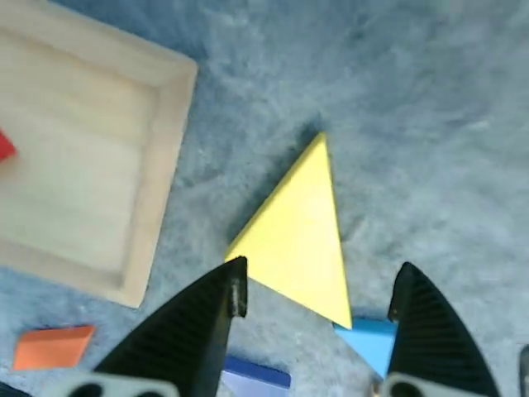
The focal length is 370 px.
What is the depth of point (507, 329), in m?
0.175
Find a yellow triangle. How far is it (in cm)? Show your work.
Pixel: (299, 236)
Edges: (229, 246), (338, 230)
Apparent size = √((338 - 229)² + (246 - 230)²) = 110 px
Physical size ≈ 4.6 cm
Distance = focal length × physical size / apparent size = 370 × 4.6 / 110 = 15.5 cm
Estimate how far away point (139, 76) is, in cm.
11.6
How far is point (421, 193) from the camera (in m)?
0.139
